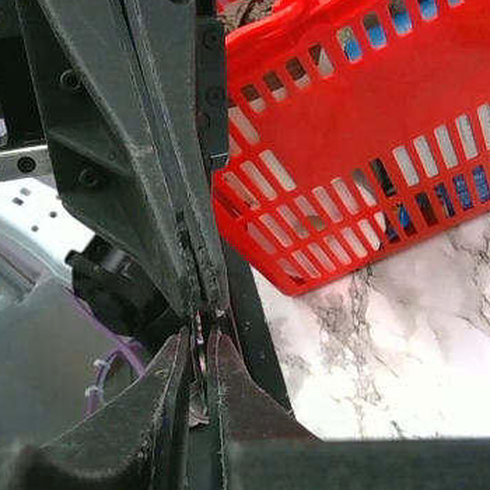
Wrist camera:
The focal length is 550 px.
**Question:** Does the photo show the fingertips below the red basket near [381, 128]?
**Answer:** Yes

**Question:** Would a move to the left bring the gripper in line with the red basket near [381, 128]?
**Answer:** No

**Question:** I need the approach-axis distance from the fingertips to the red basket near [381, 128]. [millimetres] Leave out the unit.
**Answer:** 230

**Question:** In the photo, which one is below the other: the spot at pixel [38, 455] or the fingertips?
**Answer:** The spot at pixel [38, 455]

